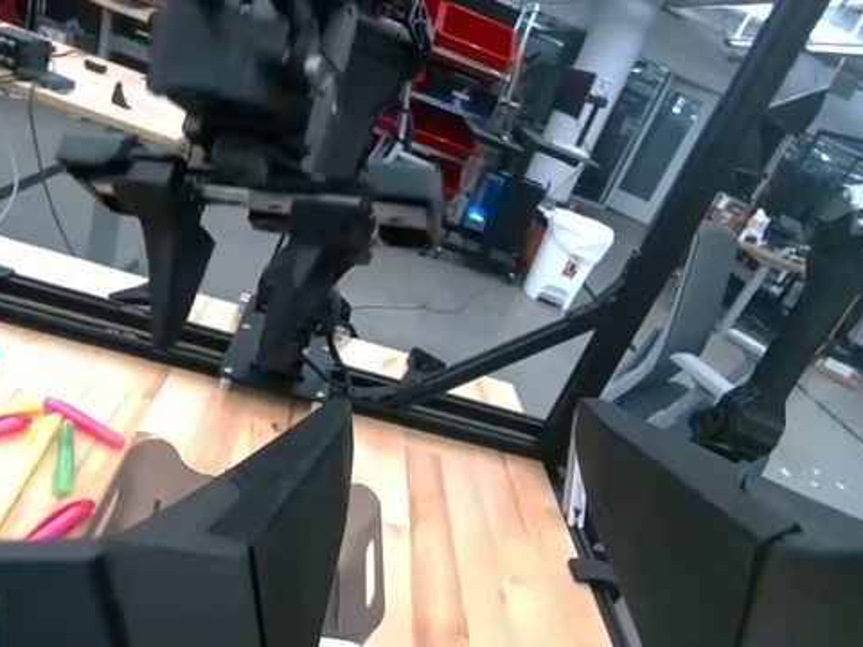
In the picture from the camera on the wrist, what's the up/down difference between the red marker seen at <71, 514> and the gripper's direction line?
(A) 229mm down
(B) 229mm up

(A)

Is the red marker seen at <71, 514> rightward of where the gripper currently is?
(A) No
(B) Yes

(A)

